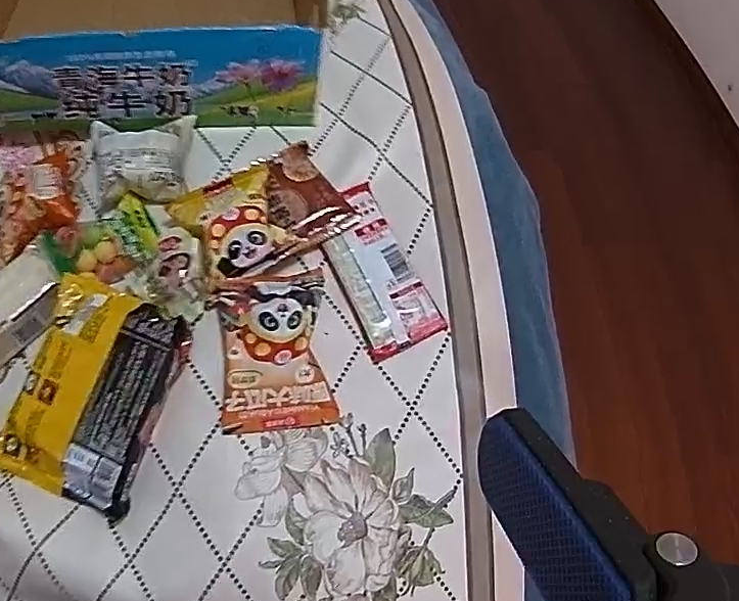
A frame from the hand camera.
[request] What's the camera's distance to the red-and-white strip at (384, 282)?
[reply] Approximately 49 centimeters.
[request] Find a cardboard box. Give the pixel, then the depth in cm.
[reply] (134, 2), 58 centimeters
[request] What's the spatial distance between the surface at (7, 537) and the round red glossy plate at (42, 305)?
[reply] I don't see the round red glossy plate anywhere in the frame.
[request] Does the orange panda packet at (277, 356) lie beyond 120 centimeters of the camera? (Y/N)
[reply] N
